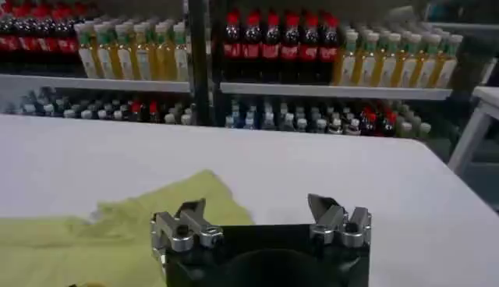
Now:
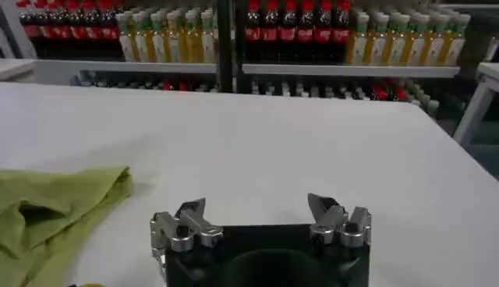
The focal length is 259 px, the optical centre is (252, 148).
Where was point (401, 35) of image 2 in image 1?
[392, 55]
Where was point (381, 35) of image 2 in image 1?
[371, 54]
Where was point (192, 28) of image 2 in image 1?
[164, 42]
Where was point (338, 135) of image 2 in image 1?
[335, 190]
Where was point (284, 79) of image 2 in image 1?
[266, 99]
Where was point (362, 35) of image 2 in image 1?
[350, 54]
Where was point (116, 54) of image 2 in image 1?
[76, 69]
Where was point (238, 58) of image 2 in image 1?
[216, 75]
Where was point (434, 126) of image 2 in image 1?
[450, 174]
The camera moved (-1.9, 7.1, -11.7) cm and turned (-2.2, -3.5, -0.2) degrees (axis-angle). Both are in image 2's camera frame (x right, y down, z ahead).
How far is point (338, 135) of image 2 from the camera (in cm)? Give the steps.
In image 1: (335, 190)
Lens distortion: small
With the camera's turn undone = (335, 190) rotated by (2.2, 3.5, 0.2) degrees = (352, 181)
Parallax in y = 181 - 135 = 46 px
Pixels from centre = 181 - 148 = 33 px
Depth = (focal length * move down - pixels from centre * move ahead) / parallax = (259 * 7.1 - 33 * (-11.7)) / 46 = (1838.9 - (-386.1)) / 46 = 2225 / 46 = 48.4 cm
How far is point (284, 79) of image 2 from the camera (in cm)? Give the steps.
In image 1: (266, 99)
Lens distortion: small
With the camera's turn undone = (266, 99) rotated by (2.2, 3.5, 0.2) degrees = (282, 88)
Parallax in y = 88 - 79 = 9 px, too small to triangulate
Estimated depth ~ 130.5 cm
